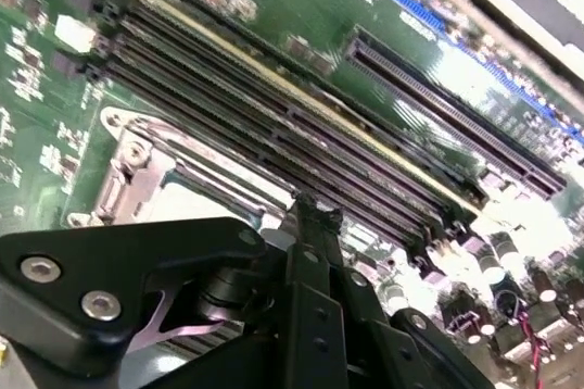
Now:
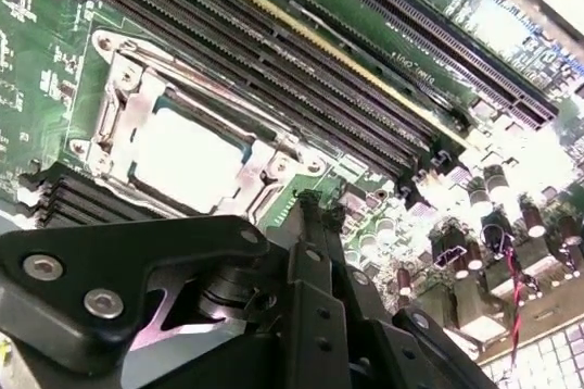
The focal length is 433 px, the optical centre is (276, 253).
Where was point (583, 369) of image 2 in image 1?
out of view
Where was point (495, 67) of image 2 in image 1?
[505, 143]
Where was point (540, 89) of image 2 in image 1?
[546, 162]
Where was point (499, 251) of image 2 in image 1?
[514, 316]
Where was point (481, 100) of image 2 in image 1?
[489, 172]
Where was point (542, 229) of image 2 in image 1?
[553, 294]
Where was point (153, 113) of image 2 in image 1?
[160, 187]
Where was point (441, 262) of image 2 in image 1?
[453, 328]
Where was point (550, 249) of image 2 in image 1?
[561, 312]
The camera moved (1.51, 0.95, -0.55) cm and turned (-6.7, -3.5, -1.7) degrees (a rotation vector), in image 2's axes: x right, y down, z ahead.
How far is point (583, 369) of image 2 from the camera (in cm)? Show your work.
In image 1: out of view, so can't triangulate
Estimated depth ≈ 16.3 cm
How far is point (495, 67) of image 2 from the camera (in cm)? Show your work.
In image 1: (505, 143)
Lens distortion: small
Without the rotation = (505, 143) rotated by (6.7, 3.5, 1.7) degrees = (554, 90)
Parallax in x = 554 - 495 = 59 px
Pixels from centre = 554 - 276 = 278 px
Depth = (focal length * move right - pixels from centre * move ahead) / parallax = (433 * 1.51 - 278 * (-0.55)) / 59 = (653.83 - (-152.9)) / 59 = 806.73 / 59 = 13.7 cm
